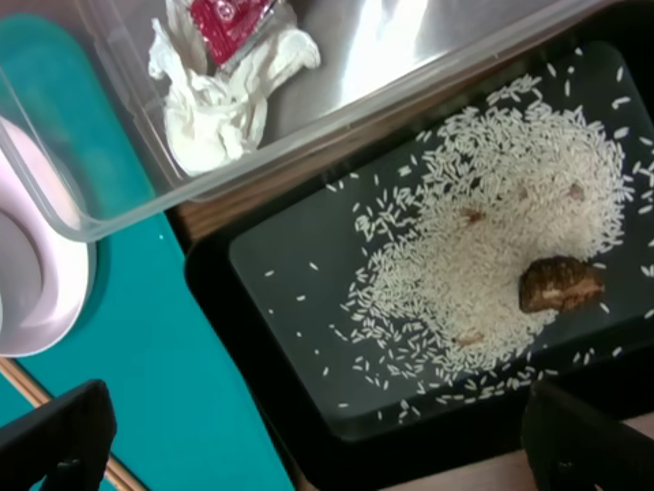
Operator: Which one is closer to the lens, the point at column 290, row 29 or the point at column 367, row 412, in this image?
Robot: the point at column 290, row 29
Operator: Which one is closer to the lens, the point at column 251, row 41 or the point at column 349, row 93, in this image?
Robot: the point at column 251, row 41
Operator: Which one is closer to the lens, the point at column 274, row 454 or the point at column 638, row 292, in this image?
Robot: the point at column 638, row 292
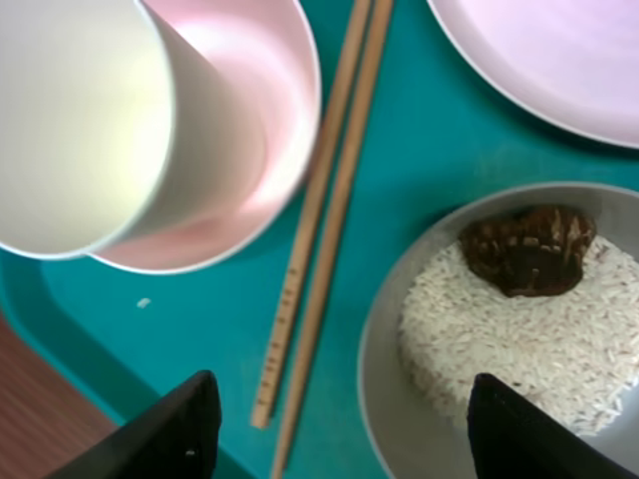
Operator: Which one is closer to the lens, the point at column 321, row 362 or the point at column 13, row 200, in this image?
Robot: the point at column 13, row 200
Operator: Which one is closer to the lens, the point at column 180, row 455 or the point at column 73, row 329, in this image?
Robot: the point at column 180, row 455
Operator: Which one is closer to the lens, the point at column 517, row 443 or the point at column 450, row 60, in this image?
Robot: the point at column 517, row 443
